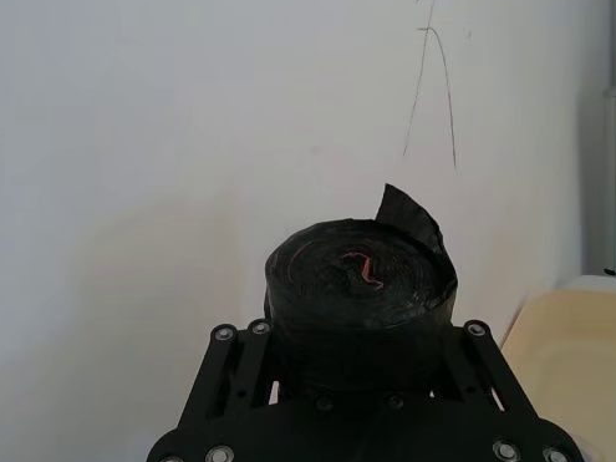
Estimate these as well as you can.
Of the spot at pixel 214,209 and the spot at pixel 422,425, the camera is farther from the spot at pixel 214,209.
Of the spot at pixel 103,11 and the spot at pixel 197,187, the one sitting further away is the spot at pixel 197,187.
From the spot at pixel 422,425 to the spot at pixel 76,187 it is 13.9 centimeters.
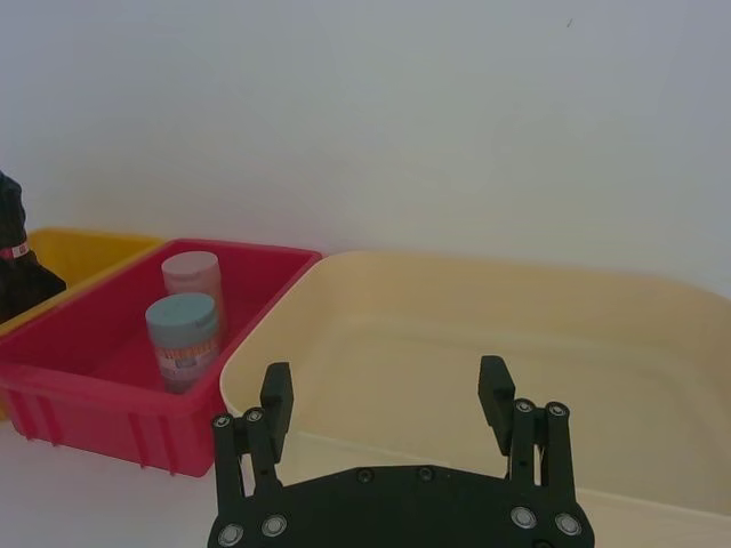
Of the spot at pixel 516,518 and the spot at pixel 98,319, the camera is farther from the spot at pixel 98,319.
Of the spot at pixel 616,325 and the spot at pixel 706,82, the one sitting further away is the spot at pixel 616,325.
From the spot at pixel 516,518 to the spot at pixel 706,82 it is 36.7 centimeters.
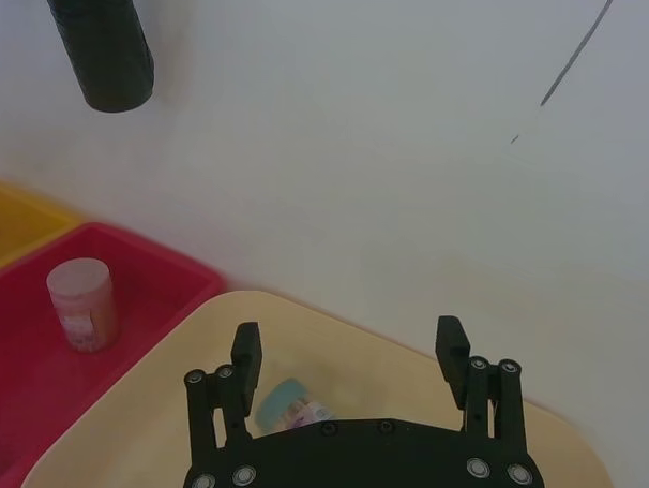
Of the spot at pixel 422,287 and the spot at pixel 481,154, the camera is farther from the spot at pixel 422,287.
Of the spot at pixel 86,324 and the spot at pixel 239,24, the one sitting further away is the spot at pixel 86,324.
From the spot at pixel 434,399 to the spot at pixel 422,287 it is 10.7 centimeters.
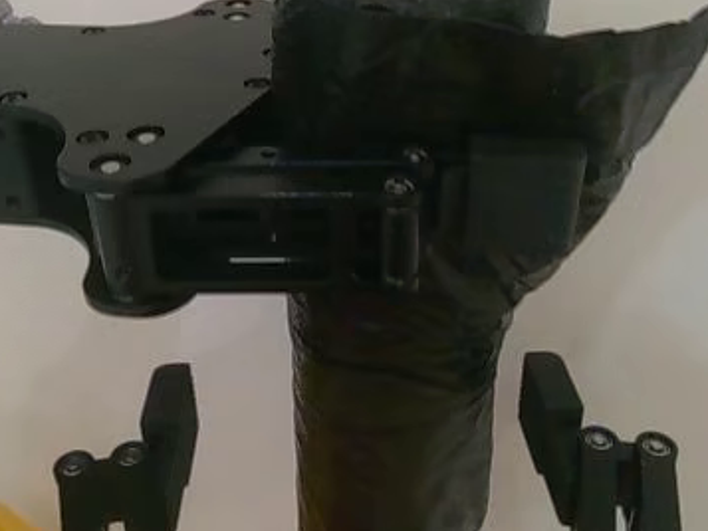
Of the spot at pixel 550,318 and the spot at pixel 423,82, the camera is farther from the spot at pixel 550,318.
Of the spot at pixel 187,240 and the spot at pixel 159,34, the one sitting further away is the spot at pixel 159,34.
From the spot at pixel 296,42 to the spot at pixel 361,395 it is 7.0 centimeters.
